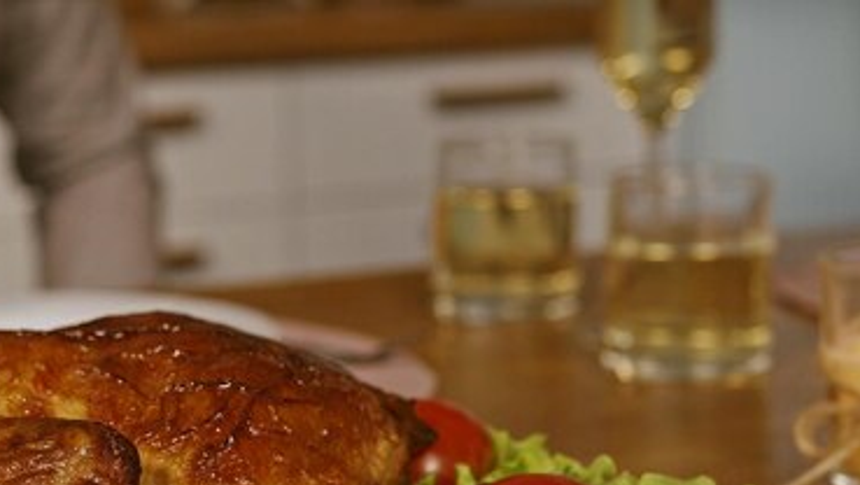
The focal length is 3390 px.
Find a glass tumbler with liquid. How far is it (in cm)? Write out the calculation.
Position in the image: (688, 273)
Opposite edges: (681, 378), (695, 164)
Size in pixels = √((695 - 681)² + (378 - 164)²) = 214 px
Physical size ≈ 8.7 cm
Distance = focal length × physical size / size in pixels = 3390 × 8.7 / 214 = 137.8 cm
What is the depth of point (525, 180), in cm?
153.3
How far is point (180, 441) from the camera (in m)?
0.941
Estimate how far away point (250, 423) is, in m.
0.943
